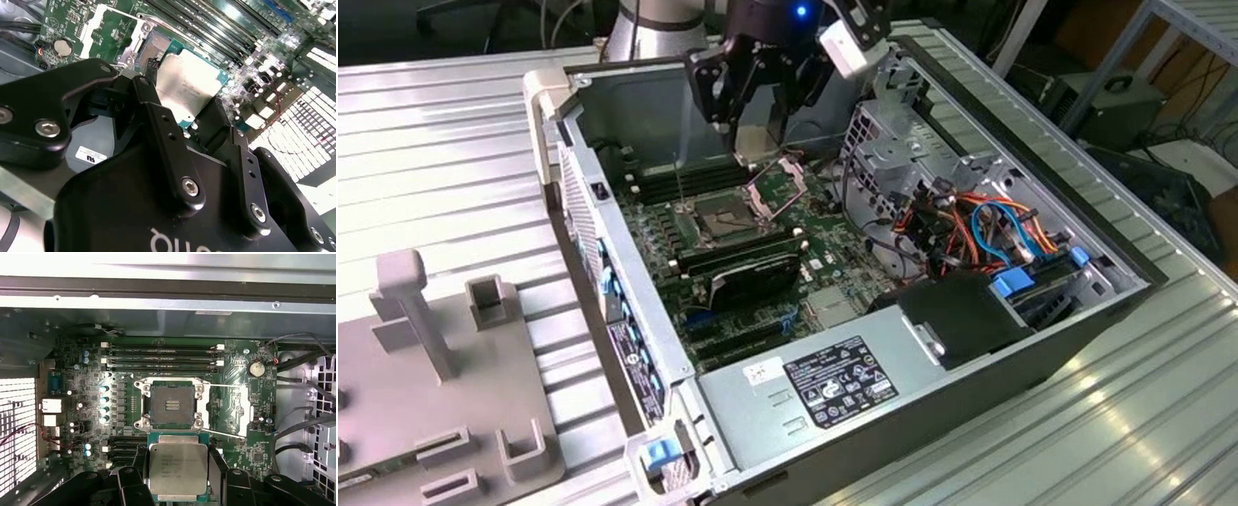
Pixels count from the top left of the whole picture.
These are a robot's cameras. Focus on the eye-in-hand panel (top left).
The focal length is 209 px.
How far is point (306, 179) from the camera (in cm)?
19.8
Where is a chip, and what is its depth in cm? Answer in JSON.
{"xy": [187, 84], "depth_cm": 14.7}
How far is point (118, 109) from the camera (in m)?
0.112
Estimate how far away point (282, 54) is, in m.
0.261
